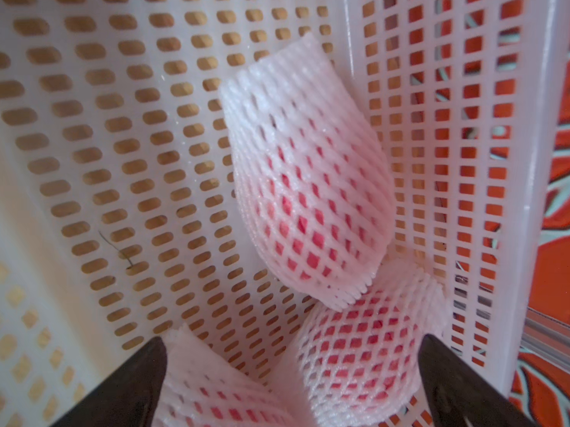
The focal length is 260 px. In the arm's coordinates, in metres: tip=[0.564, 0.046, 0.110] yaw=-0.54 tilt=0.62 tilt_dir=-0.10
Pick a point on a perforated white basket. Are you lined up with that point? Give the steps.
Perforated white basket: pixel (537, 137)
Going straight down, the gripper lands at: (223, 262)
Gap right in the image: about 0.125 m
Gap up in the image: about 0.071 m
Image right, in the arm's axes = (cos(yaw), sin(yaw)) = (cos(-0.54), sin(-0.54)) = (0.858, -0.514)
Image up, in the arm's axes = (-sin(yaw), cos(yaw)) = (0.514, 0.858)
Move = gap right * image right + gap up * image up = 0.125 * (0.858, -0.514) + 0.071 * (0.514, 0.858) = (0.144, -0.003) m
New position = tip + move = (0.564, 0.046) + (0.144, -0.003) = (0.708, 0.043) m
Length of the move = sqrt(0.144^2 + (-0.003)^2) = 0.144 m
Lined up (within 0.02 m)? 0.144 >= 0.02, so no
